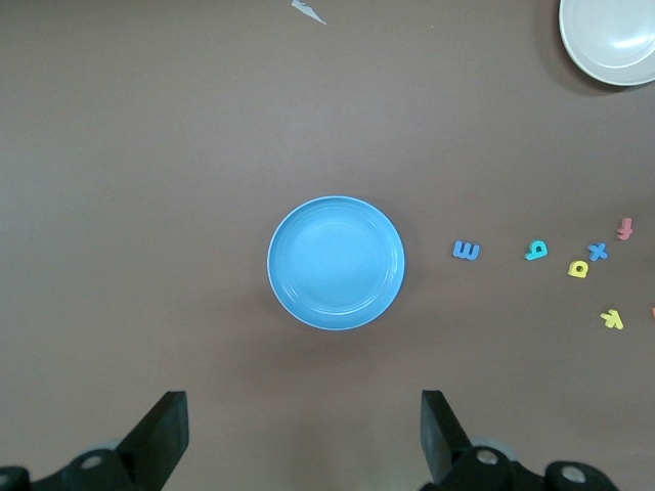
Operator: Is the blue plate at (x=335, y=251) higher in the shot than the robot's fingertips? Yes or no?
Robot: Yes.
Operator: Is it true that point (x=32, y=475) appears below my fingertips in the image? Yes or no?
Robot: Yes.
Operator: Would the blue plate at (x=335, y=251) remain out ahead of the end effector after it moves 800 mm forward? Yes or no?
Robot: No
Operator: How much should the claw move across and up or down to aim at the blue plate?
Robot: You'd go 16 mm right and 24 mm up.
